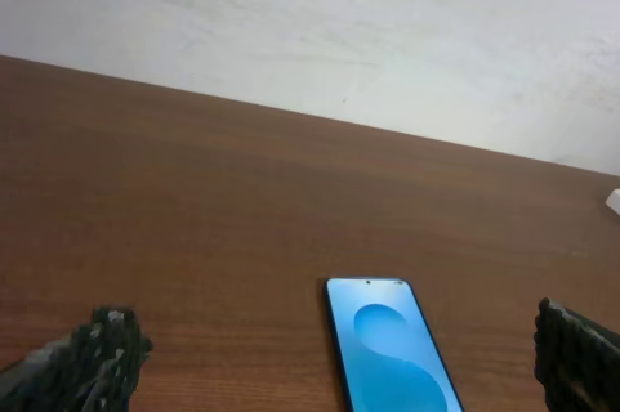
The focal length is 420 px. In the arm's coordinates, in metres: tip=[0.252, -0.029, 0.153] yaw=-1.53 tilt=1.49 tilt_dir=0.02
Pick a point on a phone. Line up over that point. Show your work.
Phone: pixel (395, 372)
Spot straight below the gripper: below the image
Offset right in the image ~ 0.082 m
Offset up in the image ~ 0.111 m
Image right, in the arm's axes = (cos(yaw), sin(yaw)) = (cos(-1.53), sin(-1.53)) = (0.041, -0.999)
Image up, in the arm's axes = (-sin(yaw), cos(yaw)) = (0.999, 0.041)
Move = offset right * image right + offset up * image up = 0.082 * (0.041, -0.999) + 0.111 * (0.999, 0.041) = (0.114, -0.077) m
Goal = tip + move = (0.252, -0.029) + (0.114, -0.077) = (0.366, -0.106) m
Distance to move = sqrt(0.114**2 + (-0.077)**2) = 0.138 m
Lined up to begin with (within 0.02 m)? 0.138 >= 0.02, so no
